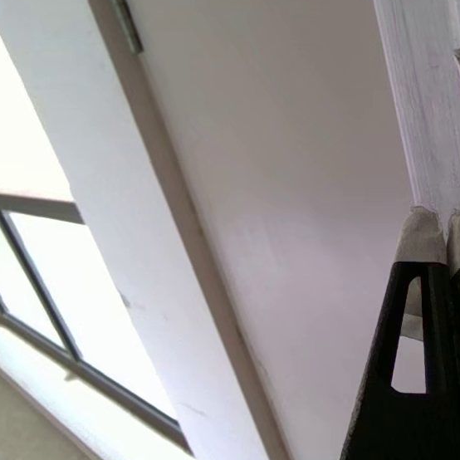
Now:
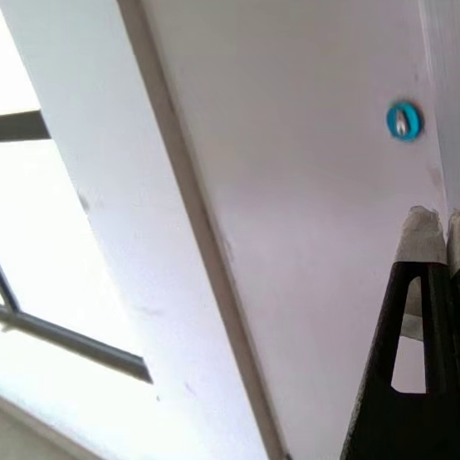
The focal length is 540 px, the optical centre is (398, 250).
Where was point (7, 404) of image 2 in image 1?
[74, 438]
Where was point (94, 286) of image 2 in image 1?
[141, 358]
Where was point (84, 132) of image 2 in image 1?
[116, 237]
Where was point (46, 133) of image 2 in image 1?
[86, 219]
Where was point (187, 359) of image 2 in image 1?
[228, 458]
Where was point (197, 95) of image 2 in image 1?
[221, 225]
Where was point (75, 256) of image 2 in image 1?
[122, 328]
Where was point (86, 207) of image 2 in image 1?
[125, 302]
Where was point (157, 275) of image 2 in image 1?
[194, 379]
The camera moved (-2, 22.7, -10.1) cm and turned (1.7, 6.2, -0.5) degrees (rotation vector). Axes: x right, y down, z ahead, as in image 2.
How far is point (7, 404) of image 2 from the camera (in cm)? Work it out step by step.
In image 1: (74, 438)
Lens distortion: too large to triangulate
Estimated depth: about 225.6 cm
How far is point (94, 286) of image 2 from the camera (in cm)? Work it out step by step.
In image 1: (141, 358)
Lens distortion: small
With the camera's turn undone = (141, 358) rotated by (-1.7, -6.2, 0.5) degrees = (62, 379)
Parallax in y = 379 - 286 = 93 px
Pixels from centre = 379 - 250 = 129 px
Depth = (focal length * move down - pixels from centre * move ahead) / parallax = (540 * 22.7 - 129 * (-10.1)) / 93 = (12258 - (-1302.9)) / 93 = 13560.9 / 93 = 145.8 cm
